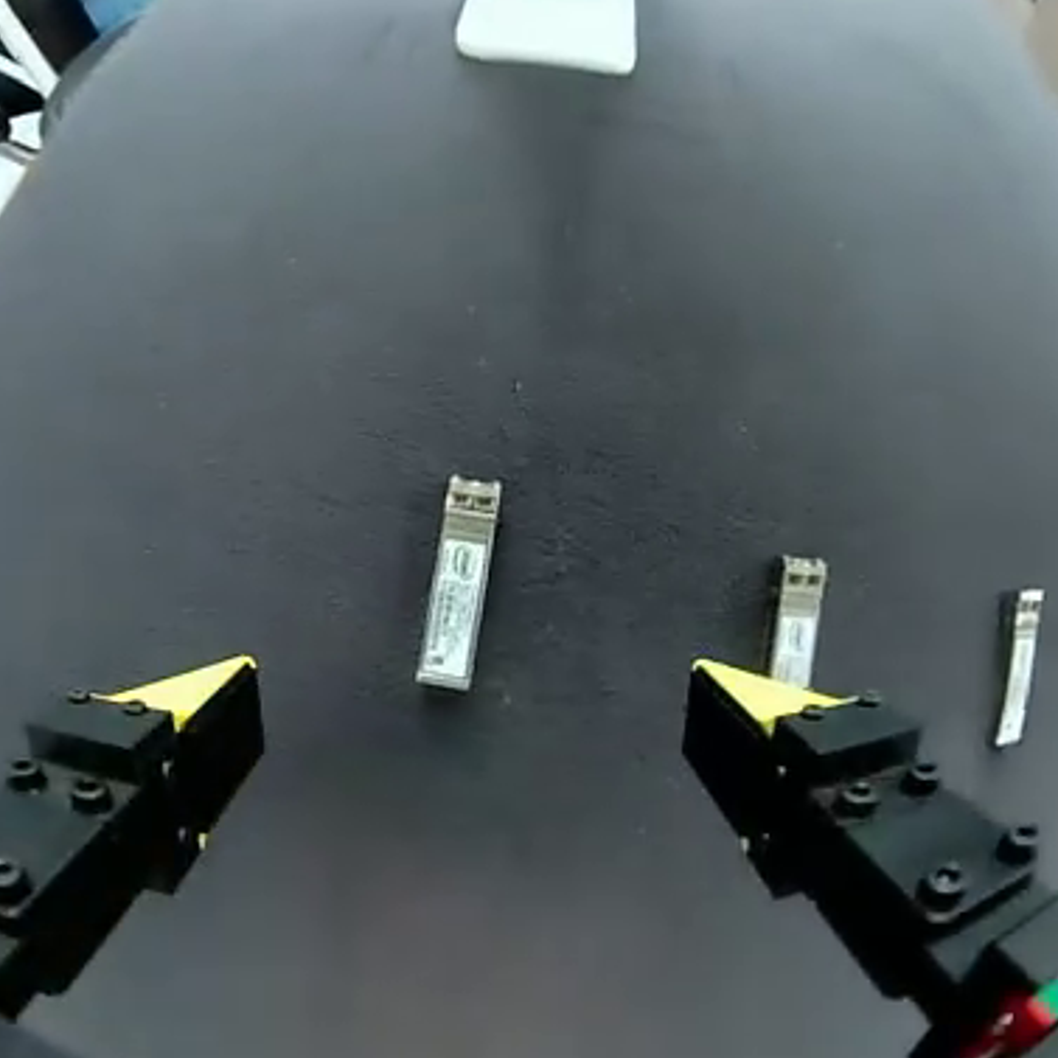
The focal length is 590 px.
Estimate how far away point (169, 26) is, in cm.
24.8
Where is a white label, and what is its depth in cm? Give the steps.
Location: (458, 568)
Endpoints: (445, 673), (462, 540)
Size in the image = sqrt((462 - 445)^2 + (673 - 540)^2) = 134 px
True size: about 3.6 cm
Depth = focal length * true size / size in the image = 590 * 3.6 / 134 = 15.9 cm
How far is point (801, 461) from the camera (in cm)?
16.1
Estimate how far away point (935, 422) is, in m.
0.162
